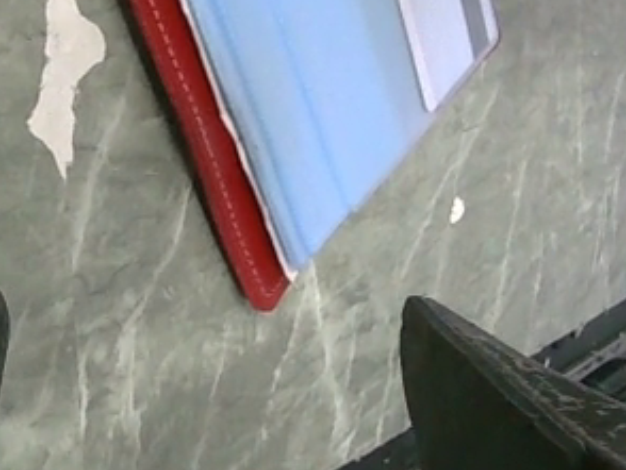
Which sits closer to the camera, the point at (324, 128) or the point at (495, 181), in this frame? point at (324, 128)
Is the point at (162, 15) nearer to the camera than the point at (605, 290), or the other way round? point at (162, 15)
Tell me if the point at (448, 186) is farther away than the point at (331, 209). Yes.
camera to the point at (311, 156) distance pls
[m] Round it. 0.22
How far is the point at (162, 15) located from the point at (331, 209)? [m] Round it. 0.08
